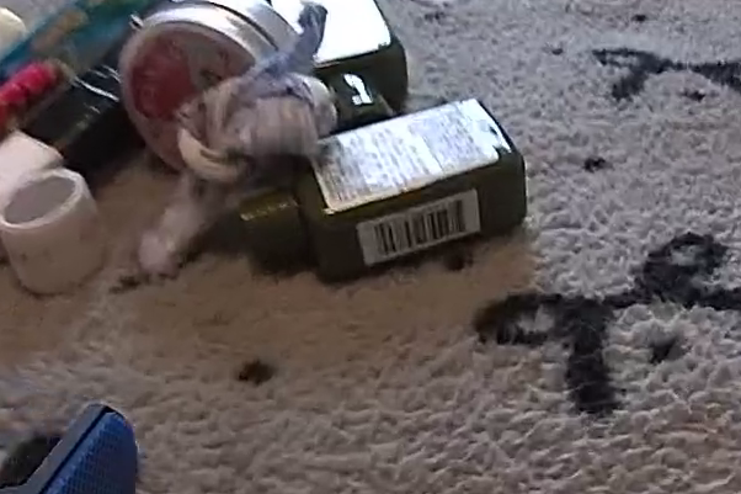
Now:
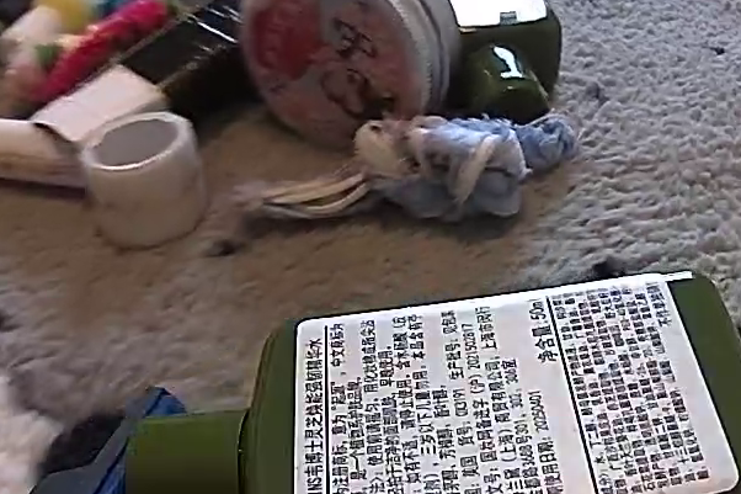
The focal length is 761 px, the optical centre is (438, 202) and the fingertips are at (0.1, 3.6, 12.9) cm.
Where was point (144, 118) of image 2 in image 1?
[45, 177]
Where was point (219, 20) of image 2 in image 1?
[102, 80]
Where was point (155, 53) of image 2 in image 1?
[48, 117]
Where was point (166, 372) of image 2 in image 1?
[88, 394]
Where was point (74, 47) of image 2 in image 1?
out of view
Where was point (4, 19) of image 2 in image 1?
out of view
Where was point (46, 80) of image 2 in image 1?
out of view
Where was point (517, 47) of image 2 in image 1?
[365, 73]
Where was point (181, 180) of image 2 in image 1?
[83, 228]
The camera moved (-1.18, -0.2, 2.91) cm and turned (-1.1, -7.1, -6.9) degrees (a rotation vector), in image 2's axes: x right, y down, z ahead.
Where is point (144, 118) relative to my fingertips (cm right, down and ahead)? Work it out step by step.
Match in image 1: (45, 177)
Lens distortion: too large to triangulate
Depth: about 21.3 cm
Right of the camera: about -8.7 cm
Down from the camera: about -2.5 cm
Offset = (right, down, depth) - fingertips = (-8.7, -2.5, 21.3) - (0.1, 3.6, 12.9) = (-8.8, -6.1, 8.4) cm
Between the fingers? no
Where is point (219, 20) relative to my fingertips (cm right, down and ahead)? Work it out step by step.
Match in image 1: (102, 80)
Lens distortion: too large to triangulate
Depth: about 24.5 cm
Right of the camera: about -7.4 cm
Down from the camera: about -6.2 cm
Offset = (right, down, depth) - fingertips = (-7.4, -6.2, 24.5) - (0.1, 3.6, 12.9) = (-7.5, -9.8, 11.6) cm
Between the fingers? no
